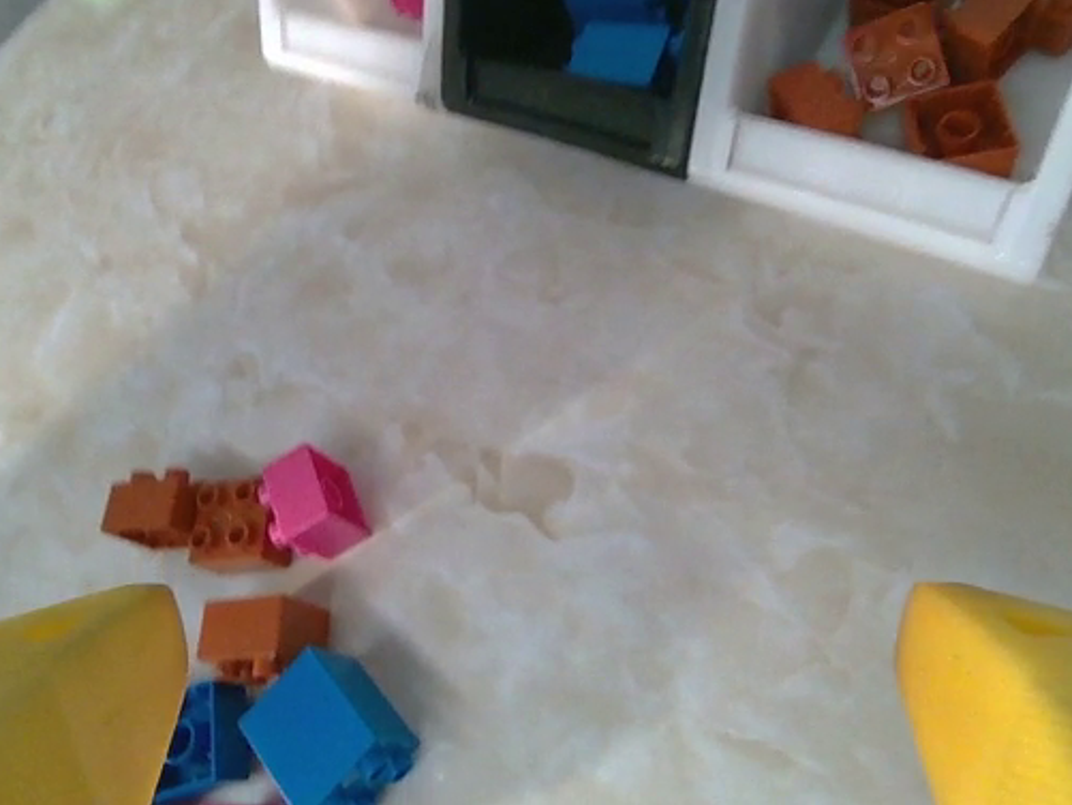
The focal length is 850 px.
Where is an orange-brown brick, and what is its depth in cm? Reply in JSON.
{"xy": [230, 540], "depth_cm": 30.5}
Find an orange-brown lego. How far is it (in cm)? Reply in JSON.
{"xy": [253, 636], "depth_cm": 27.5}
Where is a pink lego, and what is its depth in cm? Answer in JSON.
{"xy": [311, 502], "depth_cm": 29.4}
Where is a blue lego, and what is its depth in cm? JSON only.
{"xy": [326, 733], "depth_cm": 25.3}
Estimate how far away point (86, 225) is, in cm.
45.6
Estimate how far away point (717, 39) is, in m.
0.289
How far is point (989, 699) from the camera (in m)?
0.077
